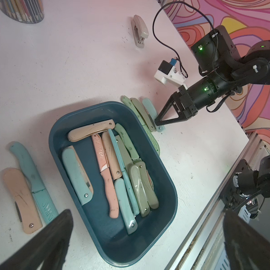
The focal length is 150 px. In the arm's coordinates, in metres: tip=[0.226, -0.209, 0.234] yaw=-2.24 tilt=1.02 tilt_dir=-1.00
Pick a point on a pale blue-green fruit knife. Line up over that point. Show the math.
Pale blue-green fruit knife: pixel (149, 107)
Going straight down, the gripper lands at: (88, 216)
Gap right in the image ≈ 0.118 m
Gap up in the image ≈ 0.246 m
Image right, in the arm's axes = (cos(yaw), sin(yaw)) = (cos(-2.24), sin(-2.24)) = (-0.620, -0.784)
Image up, in the arm's axes = (-sin(yaw), cos(yaw)) = (0.784, -0.620)
Move = gap right × image right + gap up × image up = 0.118 × (-0.620, -0.784) + 0.246 × (0.784, -0.620) = (0.120, -0.245) m
Target = tip + move = (0.226, -0.209) + (0.120, -0.245) = (0.346, -0.454) m
Distance to move = √(0.120² + (-0.245)²) = 0.273 m
Already lined up (within 0.02 m)? 0.273 ≥ 0.02, so no
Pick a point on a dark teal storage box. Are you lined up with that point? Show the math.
Dark teal storage box: pixel (116, 243)
Going straight down, the gripper lands at: (88, 216)
Gap right in the image ≈ 0.053 m
Gap up in the image ≈ -0.040 m
Image right, in the arm's axes = (cos(yaw), sin(yaw)) = (cos(-2.24), sin(-2.24)) = (-0.620, -0.784)
Image up, in the arm's axes = (-sin(yaw), cos(yaw)) = (0.784, -0.620)
Move = gap right × image right + gap up × image up = 0.053 × (-0.620, -0.784) + (-0.040) × (0.784, -0.620) = (-0.064, -0.017) m
Target = tip + move = (0.226, -0.209) + (-0.064, -0.017) = (0.162, -0.226) m
Distance to move = √((-0.064)² + (-0.017)²) = 0.066 m
Lined up (within 0.02 m)? 0.066 ≥ 0.02, so no
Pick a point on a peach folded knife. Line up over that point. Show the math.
Peach folded knife: pixel (21, 199)
Going straight down, the gripper lands at: (88, 216)
Gap right in the image ≈ -0.101 m
Gap up in the image ≈ 0.021 m
Image right, in the arm's axes = (cos(yaw), sin(yaw)) = (cos(-2.24), sin(-2.24)) = (-0.620, -0.784)
Image up, in the arm's axes = (-sin(yaw), cos(yaw)) = (0.784, -0.620)
Move = gap right × image right + gap up × image up = -0.101 × (-0.620, -0.784) + 0.021 × (0.784, -0.620) = (0.079, 0.066) m
Target = tip + move = (0.226, -0.209) + (0.079, 0.066) = (0.305, -0.143) m
Distance to move = √(0.079² + 0.066²) = 0.103 m
Already lined up (within 0.02 m)? 0.103 ≥ 0.02, so no
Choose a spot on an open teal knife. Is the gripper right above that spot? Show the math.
Open teal knife: pixel (32, 175)
Going straight down, the gripper lands at: (88, 216)
Gap right in the image ≈ -0.096 m
Gap up in the image ≈ 0.054 m
Image right, in the arm's axes = (cos(yaw), sin(yaw)) = (cos(-2.24), sin(-2.24)) = (-0.620, -0.784)
Image up, in the arm's axes = (-sin(yaw), cos(yaw)) = (0.784, -0.620)
Move = gap right × image right + gap up × image up = -0.096 × (-0.620, -0.784) + 0.054 × (0.784, -0.620) = (0.102, 0.042) m
Target = tip + move = (0.226, -0.209) + (0.102, 0.042) = (0.328, -0.167) m
Distance to move = √(0.102² + 0.042²) = 0.110 m
Lined up (within 0.02 m)? 0.110 ≥ 0.02, so no
